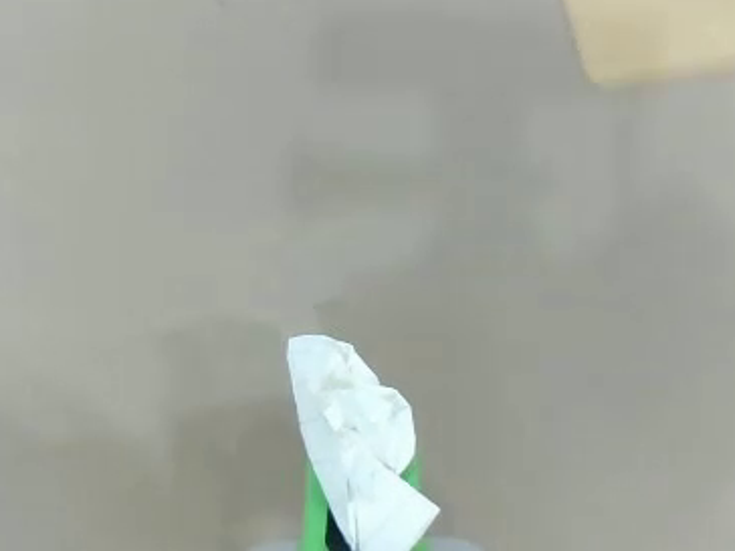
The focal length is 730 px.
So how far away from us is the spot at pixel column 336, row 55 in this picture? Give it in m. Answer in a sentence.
The z-distance from the camera to the spot at pixel column 336, row 55 is 0.168 metres.
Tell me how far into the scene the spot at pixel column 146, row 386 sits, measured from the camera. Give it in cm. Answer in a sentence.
Along the camera's viewing axis, the spot at pixel column 146, row 386 is 18.2 centimetres out.
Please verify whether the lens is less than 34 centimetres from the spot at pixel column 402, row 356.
Yes.
